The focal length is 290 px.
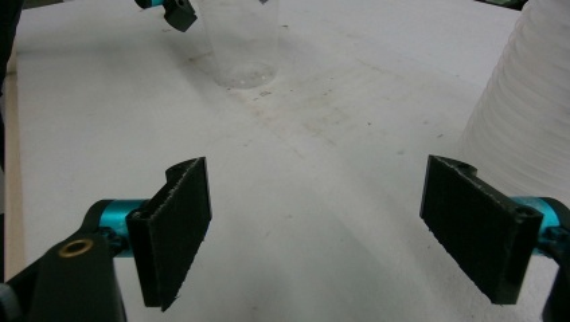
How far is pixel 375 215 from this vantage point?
0.471 ft

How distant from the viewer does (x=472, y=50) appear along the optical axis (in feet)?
0.886

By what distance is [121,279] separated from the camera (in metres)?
0.119

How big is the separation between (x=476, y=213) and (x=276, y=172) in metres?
0.108

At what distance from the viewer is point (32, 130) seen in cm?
20.4

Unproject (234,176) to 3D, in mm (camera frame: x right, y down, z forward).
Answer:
(-28, 9, 166)

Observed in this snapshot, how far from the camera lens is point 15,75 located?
0.873 feet

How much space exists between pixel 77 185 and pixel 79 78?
0.469ft

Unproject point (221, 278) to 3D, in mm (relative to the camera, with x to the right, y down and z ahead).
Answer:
(-27, 50, 124)

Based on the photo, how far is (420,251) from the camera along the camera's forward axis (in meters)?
0.129

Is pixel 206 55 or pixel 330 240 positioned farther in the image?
pixel 206 55

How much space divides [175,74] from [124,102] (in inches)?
2.02

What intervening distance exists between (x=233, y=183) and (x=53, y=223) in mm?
92

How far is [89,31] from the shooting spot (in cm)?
33.9

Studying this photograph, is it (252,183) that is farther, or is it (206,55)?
(206,55)

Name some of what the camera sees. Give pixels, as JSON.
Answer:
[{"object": "clear cup", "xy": [242, 43]}]

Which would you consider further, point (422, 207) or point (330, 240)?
point (330, 240)

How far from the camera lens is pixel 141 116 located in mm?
212
